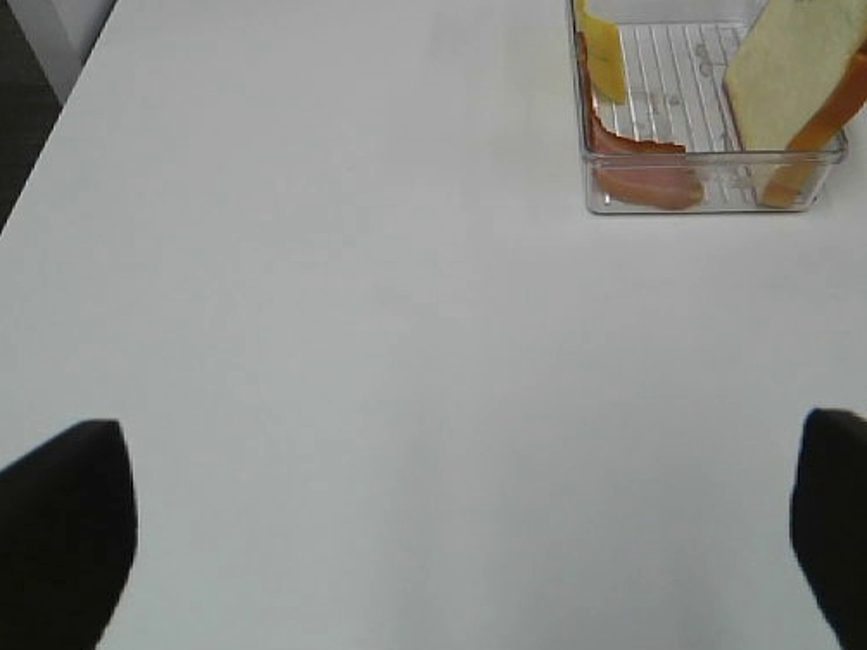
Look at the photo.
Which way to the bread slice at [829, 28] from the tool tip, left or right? I'd say right.
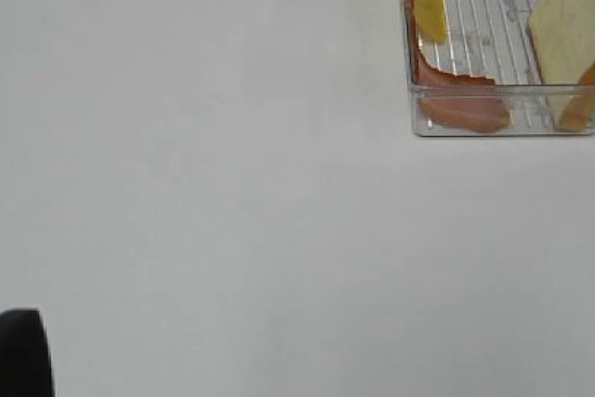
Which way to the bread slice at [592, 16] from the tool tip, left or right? I'd say right.
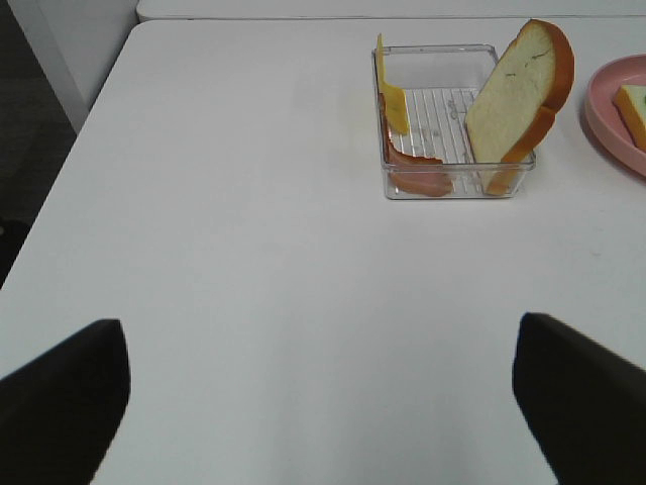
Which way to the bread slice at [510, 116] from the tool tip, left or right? I'd say right.
